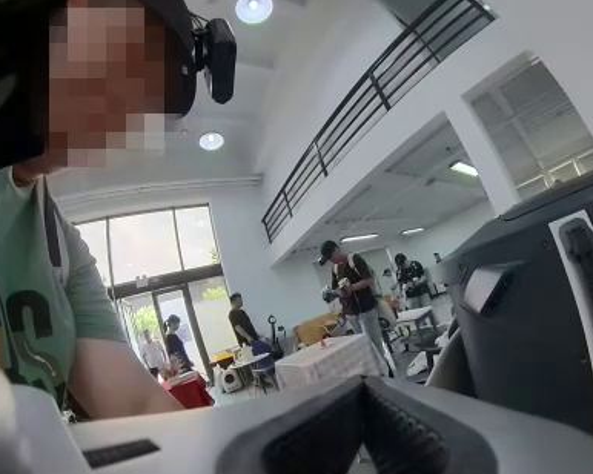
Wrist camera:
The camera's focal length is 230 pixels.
depth to the point at (347, 235) (m): 5.28
Euclidean distance the point at (449, 149) to the point at (420, 345) (m): 2.94
measured depth of the point at (223, 203) (m): 5.99
farther one between the point at (243, 353) and the point at (449, 149): point at (449, 149)
the point at (420, 345) depth from viewpoint (m): 2.38
